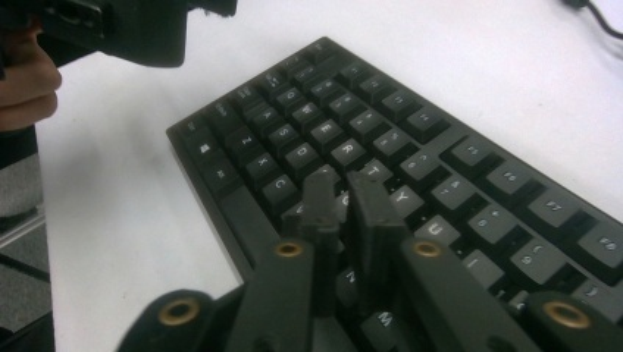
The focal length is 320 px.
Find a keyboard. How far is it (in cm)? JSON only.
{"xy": [321, 116], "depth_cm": 17.4}
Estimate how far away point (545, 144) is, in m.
0.163
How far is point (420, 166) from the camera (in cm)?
14.1
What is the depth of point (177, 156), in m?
0.206
